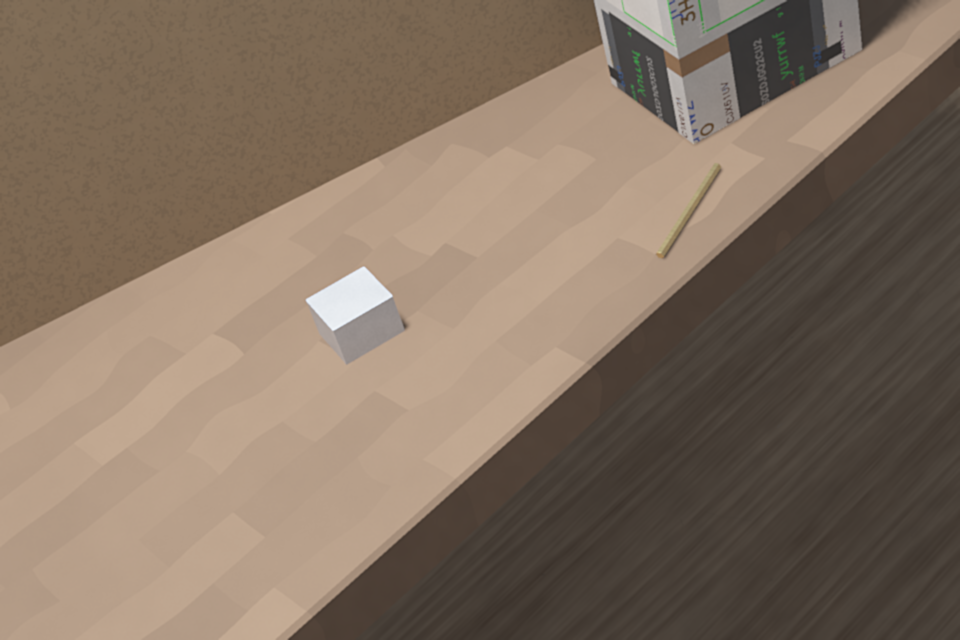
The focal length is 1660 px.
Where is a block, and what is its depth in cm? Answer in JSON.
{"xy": [355, 315], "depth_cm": 66.7}
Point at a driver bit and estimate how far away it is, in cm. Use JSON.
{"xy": [688, 211], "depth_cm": 69.3}
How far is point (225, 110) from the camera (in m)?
0.726
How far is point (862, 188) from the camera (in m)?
1.645
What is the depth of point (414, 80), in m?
0.763
